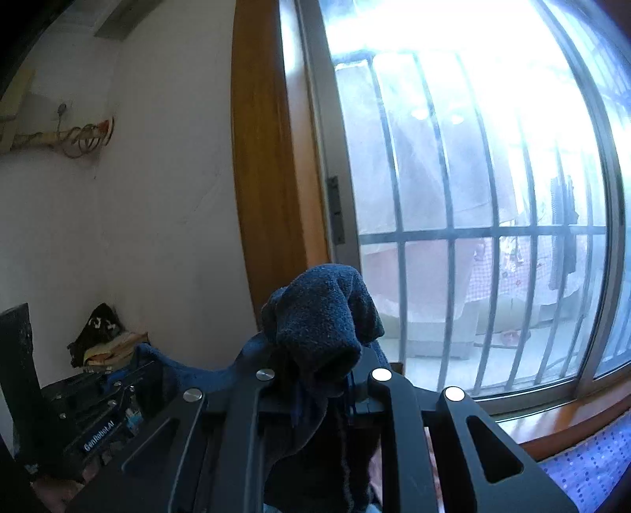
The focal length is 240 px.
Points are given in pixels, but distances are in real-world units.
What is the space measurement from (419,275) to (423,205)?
14.6cm

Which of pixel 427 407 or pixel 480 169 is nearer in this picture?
pixel 427 407

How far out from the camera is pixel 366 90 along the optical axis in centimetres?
44.5

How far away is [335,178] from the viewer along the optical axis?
0.416 metres

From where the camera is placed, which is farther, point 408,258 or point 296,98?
point 408,258

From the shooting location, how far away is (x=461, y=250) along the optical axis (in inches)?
17.57

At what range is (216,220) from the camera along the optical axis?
39.3 cm

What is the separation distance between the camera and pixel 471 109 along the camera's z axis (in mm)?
376

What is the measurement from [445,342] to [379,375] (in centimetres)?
51.4

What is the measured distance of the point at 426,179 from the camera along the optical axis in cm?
44.5

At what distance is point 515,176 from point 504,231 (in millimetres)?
129

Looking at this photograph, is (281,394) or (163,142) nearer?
(281,394)

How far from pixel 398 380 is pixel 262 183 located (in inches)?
12.57

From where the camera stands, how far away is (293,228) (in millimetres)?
329

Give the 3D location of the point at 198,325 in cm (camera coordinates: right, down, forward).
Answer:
(-26.4, 13.3, 47.5)

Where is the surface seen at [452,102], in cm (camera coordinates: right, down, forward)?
(30.1, -36.5, 38.7)

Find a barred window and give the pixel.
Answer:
(473, 217)

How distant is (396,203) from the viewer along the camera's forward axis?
1.552ft
